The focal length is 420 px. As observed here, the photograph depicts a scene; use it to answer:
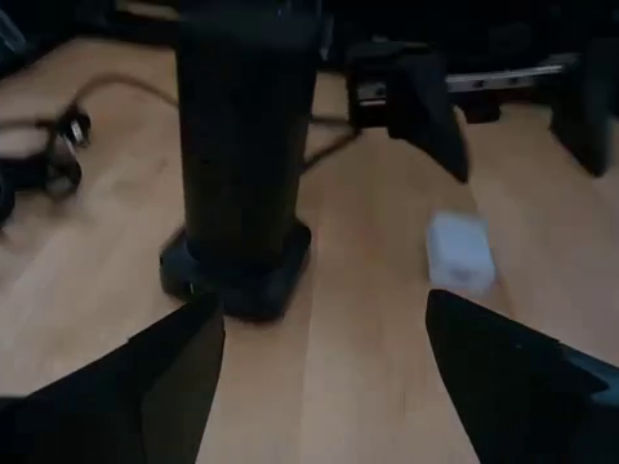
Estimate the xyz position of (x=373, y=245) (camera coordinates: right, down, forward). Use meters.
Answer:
(0.045, 0.010, 0.303)

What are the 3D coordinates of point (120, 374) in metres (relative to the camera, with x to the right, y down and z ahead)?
(-0.029, 0.022, 0.062)

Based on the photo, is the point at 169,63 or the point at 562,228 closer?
the point at 562,228

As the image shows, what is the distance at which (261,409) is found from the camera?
19.9cm

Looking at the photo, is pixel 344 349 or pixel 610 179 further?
pixel 610 179

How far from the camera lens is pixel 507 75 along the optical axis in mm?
263

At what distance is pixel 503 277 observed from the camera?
29.7 cm

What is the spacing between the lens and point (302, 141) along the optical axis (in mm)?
193

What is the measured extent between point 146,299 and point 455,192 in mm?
271

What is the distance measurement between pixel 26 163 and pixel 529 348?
0.313 m

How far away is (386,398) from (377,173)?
0.215 metres

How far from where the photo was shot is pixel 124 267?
25.1cm

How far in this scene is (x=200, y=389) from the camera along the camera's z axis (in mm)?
84

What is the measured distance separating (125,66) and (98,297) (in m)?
0.350

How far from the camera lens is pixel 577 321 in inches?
10.82

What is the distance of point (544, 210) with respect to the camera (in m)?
0.371

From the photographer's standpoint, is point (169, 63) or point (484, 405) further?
point (169, 63)

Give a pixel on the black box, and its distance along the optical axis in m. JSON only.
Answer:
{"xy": [241, 154], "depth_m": 0.178}
